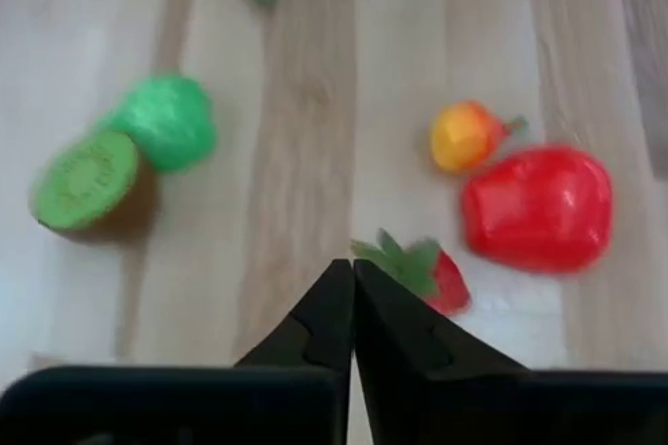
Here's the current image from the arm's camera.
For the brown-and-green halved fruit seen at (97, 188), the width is 4.9 cm.
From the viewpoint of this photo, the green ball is 19.6 cm away.
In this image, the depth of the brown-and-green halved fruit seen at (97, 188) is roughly 17.2 cm.
